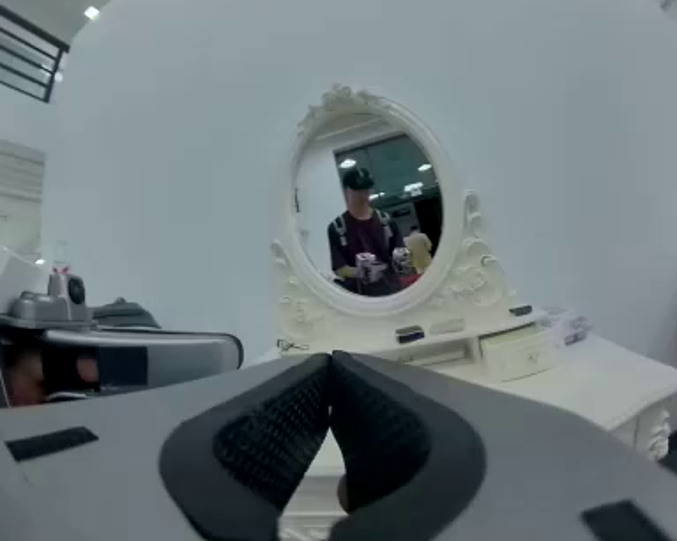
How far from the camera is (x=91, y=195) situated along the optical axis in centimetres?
113.6

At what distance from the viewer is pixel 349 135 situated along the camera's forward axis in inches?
30.03

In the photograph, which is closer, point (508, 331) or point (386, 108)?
point (508, 331)

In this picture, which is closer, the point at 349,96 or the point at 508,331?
the point at 508,331

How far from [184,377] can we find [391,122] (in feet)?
2.67

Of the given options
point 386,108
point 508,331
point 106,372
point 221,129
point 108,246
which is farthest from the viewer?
point 108,246

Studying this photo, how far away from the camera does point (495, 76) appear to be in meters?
0.60

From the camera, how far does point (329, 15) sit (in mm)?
699

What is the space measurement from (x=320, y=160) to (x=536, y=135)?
2.137 ft

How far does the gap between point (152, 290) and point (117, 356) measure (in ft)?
3.71

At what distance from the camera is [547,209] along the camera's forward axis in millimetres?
607

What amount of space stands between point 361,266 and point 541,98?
74.6 centimetres

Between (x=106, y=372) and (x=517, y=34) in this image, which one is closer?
(x=106, y=372)

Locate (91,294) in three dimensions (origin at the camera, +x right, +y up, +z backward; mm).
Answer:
(-1340, -184, -1159)

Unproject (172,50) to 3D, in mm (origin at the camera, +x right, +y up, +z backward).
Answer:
(-842, 1068, -920)

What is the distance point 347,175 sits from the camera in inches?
30.82

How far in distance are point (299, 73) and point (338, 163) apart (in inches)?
14.13

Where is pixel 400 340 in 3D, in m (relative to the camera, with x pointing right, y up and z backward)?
(0.147, -0.168, -0.637)

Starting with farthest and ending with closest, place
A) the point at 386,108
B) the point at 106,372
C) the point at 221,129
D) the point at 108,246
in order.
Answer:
the point at 108,246 > the point at 221,129 > the point at 386,108 > the point at 106,372

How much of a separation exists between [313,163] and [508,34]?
30.68 inches

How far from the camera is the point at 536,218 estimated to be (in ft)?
2.02

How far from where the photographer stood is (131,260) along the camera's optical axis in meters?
1.03

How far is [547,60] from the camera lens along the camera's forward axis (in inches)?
21.63
